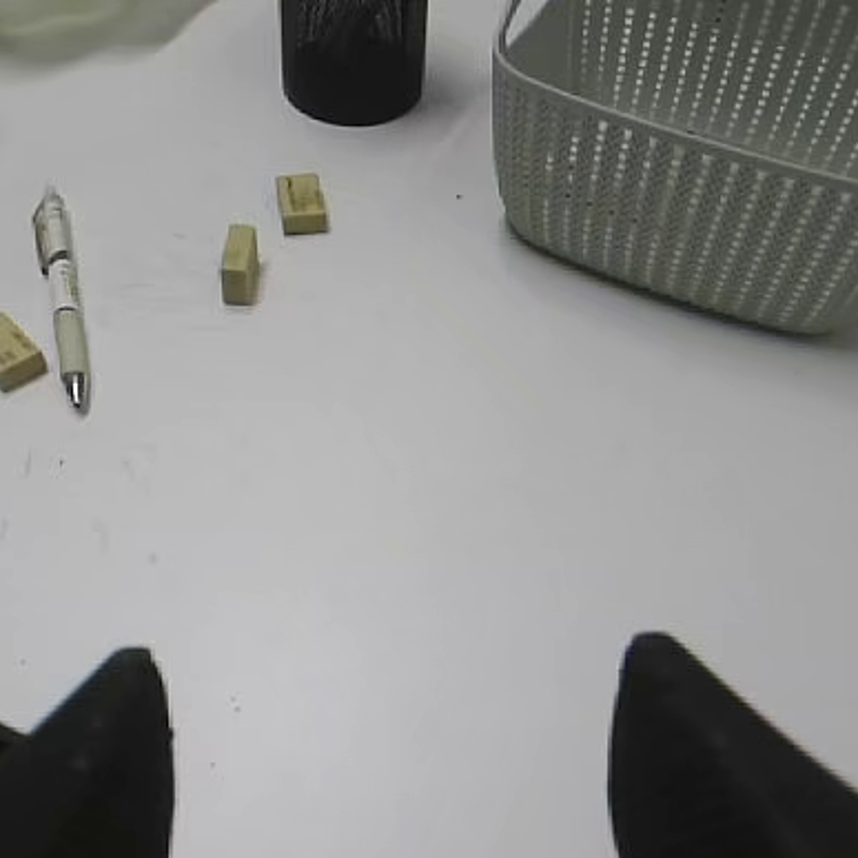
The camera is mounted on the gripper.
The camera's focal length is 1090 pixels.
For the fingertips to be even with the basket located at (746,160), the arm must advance 13.2 inches.
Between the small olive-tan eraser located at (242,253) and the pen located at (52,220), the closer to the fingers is the small olive-tan eraser.
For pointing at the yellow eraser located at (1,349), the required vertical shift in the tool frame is down.
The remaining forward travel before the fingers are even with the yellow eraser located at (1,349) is 13.4 inches.
